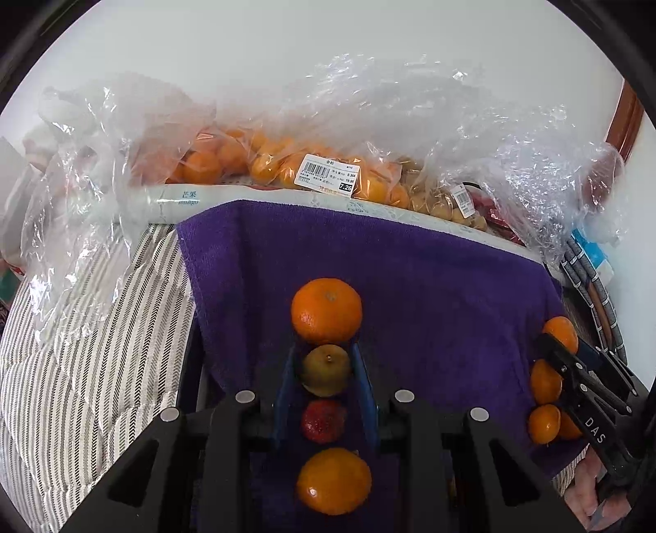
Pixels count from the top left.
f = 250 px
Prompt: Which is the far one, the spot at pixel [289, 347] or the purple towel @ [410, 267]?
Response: The purple towel @ [410, 267]

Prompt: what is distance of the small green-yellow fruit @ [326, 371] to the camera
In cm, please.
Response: 11.5 cm

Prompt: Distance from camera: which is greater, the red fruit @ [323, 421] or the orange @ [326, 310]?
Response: The orange

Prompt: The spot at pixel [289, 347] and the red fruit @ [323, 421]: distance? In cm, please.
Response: 3.8 cm

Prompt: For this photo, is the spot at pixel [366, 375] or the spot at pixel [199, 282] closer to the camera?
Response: The spot at pixel [366, 375]

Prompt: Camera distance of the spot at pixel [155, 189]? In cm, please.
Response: 15.7 cm

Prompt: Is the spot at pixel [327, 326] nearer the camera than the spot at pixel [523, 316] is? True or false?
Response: True

